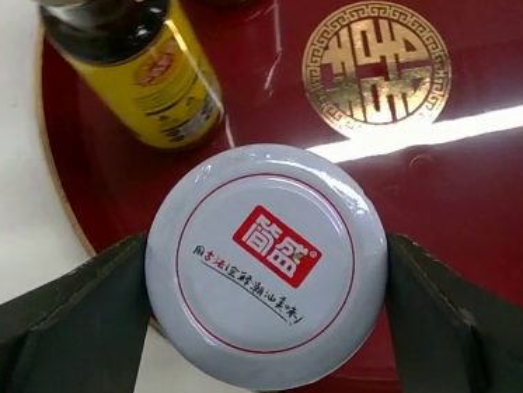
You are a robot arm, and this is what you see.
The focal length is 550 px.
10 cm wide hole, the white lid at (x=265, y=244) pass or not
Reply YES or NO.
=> YES
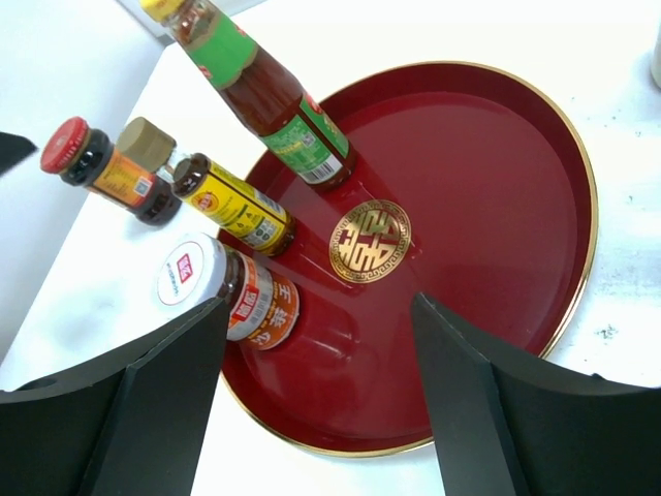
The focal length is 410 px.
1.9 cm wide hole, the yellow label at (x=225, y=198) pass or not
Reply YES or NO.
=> NO
